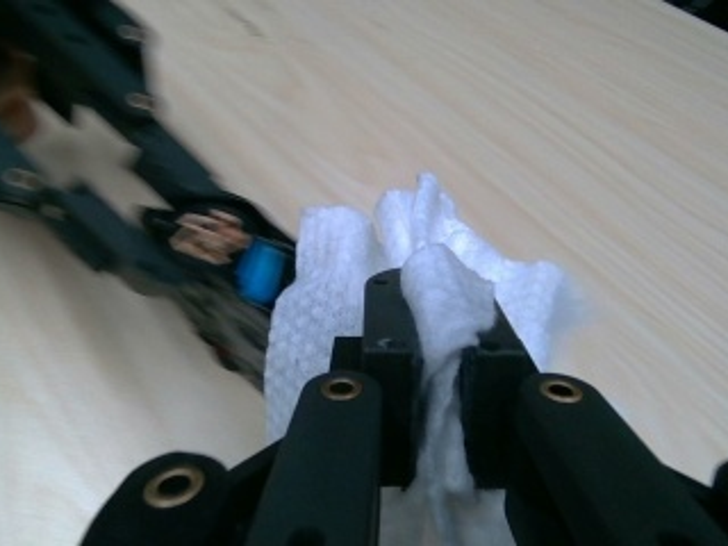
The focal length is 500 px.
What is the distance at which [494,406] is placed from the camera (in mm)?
75

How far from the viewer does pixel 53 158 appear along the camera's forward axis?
0.768ft

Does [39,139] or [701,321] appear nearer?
[701,321]

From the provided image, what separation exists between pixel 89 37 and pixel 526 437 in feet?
0.52

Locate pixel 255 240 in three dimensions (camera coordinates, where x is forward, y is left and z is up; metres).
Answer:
(0.134, 0.029, 0.009)

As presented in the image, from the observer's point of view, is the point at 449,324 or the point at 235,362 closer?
the point at 449,324

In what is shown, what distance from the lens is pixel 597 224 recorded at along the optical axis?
0.24m

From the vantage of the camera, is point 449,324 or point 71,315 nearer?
point 449,324

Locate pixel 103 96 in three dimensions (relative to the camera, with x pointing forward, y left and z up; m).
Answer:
(0.146, 0.077, 0.052)

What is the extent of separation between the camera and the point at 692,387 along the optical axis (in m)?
0.19

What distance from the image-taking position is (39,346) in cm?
17.6

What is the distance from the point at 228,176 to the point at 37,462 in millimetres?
140

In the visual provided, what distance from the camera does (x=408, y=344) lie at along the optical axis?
0.08m

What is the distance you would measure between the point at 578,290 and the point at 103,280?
0.20 m

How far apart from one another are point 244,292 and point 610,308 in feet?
0.54

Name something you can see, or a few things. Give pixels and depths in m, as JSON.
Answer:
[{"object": "car", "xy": [233, 278], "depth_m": 0.133}, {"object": "crumpled white tissue", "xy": [426, 283], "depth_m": 0.091}]

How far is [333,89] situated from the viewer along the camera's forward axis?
0.953 feet

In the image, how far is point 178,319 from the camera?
7.40 inches
